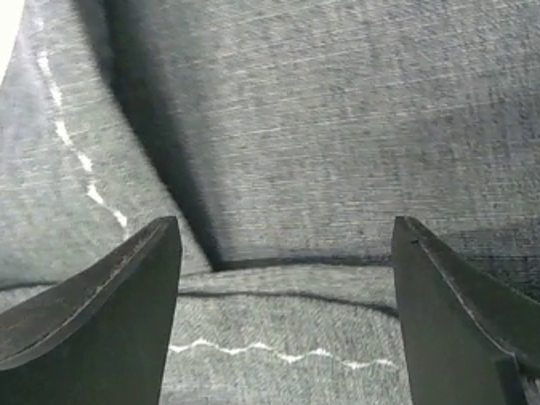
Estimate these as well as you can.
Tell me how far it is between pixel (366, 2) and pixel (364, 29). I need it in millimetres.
8 millimetres

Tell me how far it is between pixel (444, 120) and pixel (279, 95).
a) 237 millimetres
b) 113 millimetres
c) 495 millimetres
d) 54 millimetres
d) 54 millimetres

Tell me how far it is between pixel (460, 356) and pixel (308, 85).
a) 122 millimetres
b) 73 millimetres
a) 122 millimetres

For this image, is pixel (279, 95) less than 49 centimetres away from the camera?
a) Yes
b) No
a) Yes

